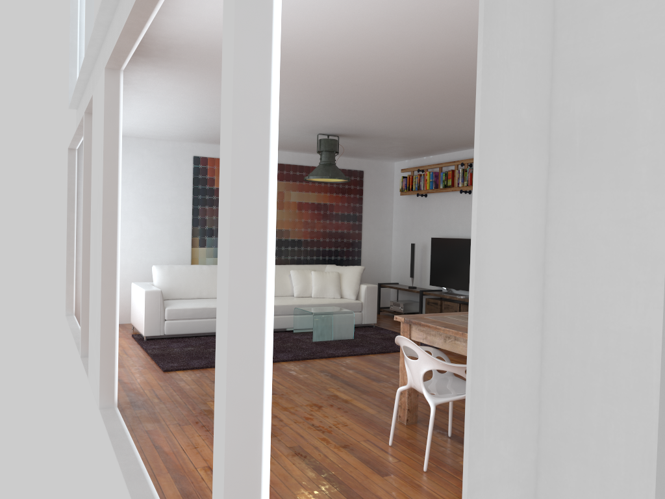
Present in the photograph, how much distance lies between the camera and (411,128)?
21.6 feet

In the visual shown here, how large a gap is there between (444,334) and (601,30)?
317cm

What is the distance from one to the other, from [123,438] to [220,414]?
2089 millimetres

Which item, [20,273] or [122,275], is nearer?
[122,275]

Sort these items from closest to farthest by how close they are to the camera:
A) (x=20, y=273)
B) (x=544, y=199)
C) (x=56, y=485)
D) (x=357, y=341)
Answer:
(x=544, y=199) < (x=357, y=341) < (x=56, y=485) < (x=20, y=273)

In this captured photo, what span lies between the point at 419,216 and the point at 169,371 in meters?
5.02

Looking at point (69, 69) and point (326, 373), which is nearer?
point (326, 373)

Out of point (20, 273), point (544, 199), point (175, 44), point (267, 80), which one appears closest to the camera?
point (544, 199)

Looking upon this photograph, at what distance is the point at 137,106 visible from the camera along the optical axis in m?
5.75

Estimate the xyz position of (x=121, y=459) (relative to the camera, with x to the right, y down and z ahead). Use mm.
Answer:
(-1023, 1017, 2788)

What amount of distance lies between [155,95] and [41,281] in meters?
4.53

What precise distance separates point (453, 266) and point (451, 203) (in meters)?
0.97

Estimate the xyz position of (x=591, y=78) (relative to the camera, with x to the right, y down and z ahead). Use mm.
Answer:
(249, -164, 552)

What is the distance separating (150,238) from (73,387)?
8.05 ft

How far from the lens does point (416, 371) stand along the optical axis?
3296 millimetres

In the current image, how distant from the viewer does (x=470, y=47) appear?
145 inches

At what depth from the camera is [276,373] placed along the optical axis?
5262mm

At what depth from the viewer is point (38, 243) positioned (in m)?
8.48

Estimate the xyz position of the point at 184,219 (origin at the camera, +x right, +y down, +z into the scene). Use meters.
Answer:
(-2.07, -0.42, 8.06)

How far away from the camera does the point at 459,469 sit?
320 cm

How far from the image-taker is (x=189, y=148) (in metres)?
8.06

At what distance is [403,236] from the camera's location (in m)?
9.38

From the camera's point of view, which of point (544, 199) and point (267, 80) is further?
point (267, 80)
